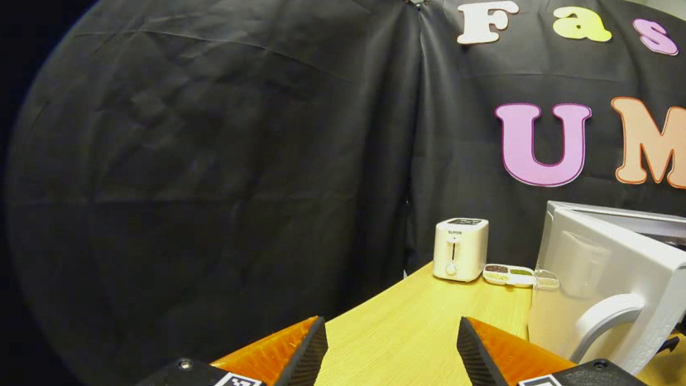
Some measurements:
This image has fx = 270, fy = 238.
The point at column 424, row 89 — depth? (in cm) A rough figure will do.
90 cm.

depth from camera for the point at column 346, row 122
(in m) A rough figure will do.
0.66 m.

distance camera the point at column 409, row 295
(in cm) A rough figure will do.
47 cm.

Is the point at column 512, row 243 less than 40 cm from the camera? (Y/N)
N.

